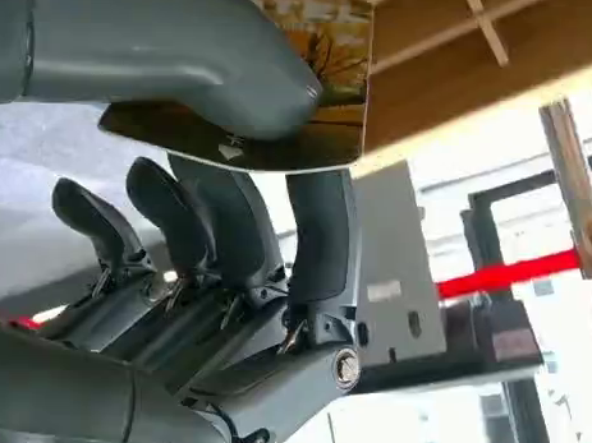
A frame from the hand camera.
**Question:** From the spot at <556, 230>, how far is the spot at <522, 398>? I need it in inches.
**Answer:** 42.9 in

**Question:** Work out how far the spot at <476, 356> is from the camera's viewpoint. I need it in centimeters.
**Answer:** 96.9 cm

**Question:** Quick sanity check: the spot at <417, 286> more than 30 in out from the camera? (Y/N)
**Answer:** Y

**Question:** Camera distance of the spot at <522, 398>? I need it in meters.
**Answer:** 3.175 m

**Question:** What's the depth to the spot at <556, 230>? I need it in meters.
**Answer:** 3.487 m

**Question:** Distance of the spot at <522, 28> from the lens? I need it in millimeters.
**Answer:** 207 mm

